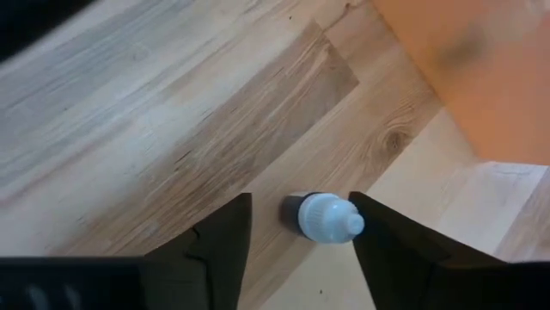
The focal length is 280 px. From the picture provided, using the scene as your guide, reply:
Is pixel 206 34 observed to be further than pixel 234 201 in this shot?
Yes

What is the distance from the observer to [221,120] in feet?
0.39

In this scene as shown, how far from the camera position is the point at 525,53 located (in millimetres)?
115

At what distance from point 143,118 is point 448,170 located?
0.16m

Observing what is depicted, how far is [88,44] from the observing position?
10.6 centimetres

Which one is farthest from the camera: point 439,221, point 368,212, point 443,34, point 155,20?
point 439,221

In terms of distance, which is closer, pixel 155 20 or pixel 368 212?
pixel 368 212

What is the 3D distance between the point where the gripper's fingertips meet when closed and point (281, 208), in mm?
19

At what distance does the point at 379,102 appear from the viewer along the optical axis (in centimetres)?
14.8

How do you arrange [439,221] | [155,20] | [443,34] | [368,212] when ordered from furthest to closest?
1. [439,221]
2. [443,34]
3. [155,20]
4. [368,212]

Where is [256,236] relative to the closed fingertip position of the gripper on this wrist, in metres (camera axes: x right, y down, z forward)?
(-0.019, 0.015, 0.012)

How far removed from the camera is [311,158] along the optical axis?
0.435 feet

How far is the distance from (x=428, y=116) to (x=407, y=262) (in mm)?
120

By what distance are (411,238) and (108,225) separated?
10.2cm

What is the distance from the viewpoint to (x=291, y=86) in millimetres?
132

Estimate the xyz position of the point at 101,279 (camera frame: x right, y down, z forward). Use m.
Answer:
(-0.022, 0.015, 0.035)

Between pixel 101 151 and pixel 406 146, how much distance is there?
14.6cm

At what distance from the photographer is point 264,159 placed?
0.410ft

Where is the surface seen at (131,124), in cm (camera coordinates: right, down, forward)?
(-5.7, -1.3, 10.9)

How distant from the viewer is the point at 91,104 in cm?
10.5

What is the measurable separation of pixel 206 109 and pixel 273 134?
3.1 centimetres

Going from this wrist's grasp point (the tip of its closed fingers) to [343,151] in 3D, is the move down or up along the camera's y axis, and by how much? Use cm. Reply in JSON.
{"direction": "up", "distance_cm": 2.2}

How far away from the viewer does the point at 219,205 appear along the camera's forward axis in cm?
11.7

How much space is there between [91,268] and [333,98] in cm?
12.5

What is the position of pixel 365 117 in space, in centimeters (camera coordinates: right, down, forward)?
(4.6, -2.1, 14.5)

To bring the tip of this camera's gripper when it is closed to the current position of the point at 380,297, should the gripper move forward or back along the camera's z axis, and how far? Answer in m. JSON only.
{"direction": "back", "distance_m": 0.030}
